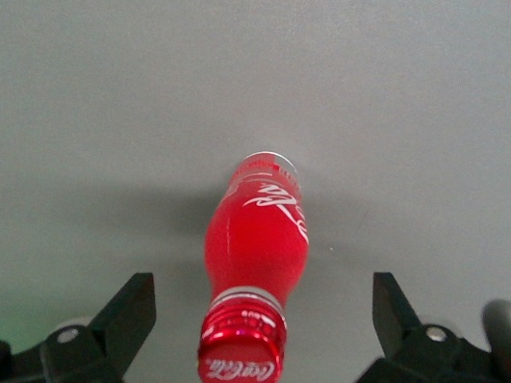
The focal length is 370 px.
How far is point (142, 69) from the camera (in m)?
0.27
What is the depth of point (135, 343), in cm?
12.4
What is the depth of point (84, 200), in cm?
28.7
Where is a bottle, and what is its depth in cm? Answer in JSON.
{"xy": [255, 238], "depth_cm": 15.2}
